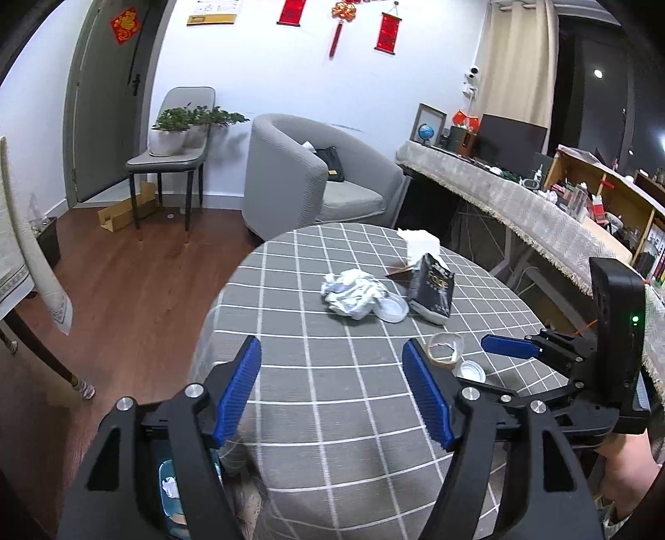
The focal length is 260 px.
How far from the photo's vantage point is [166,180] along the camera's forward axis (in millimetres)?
1371

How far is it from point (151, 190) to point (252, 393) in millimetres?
1717

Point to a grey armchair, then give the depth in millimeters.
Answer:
(315,175), 837 millimeters

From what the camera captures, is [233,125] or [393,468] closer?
[393,468]

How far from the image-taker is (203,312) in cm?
86.5

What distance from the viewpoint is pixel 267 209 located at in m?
1.075

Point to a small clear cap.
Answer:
(472, 370)

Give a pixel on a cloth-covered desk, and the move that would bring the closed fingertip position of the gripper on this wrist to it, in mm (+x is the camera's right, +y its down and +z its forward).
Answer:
(519, 195), offset (762, -357, 654)

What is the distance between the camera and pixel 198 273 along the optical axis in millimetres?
1028

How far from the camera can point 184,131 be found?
0.997 metres

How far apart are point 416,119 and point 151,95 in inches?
71.31

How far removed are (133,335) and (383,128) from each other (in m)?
1.799

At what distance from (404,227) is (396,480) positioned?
169.4 cm

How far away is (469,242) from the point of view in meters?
1.555

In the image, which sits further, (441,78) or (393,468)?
(441,78)

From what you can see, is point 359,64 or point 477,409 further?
point 359,64

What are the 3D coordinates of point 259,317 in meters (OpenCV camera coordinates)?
(-0.066, 0.039, 0.228)

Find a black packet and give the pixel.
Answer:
[432, 291]

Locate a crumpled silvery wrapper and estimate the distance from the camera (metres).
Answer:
(353,293), 0.238 metres

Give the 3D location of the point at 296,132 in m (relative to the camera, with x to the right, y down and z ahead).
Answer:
(-0.197, -0.811, 1.282)

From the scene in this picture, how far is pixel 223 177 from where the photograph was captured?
58.44 inches

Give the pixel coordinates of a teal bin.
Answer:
(171, 486)

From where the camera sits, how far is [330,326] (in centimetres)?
24.1
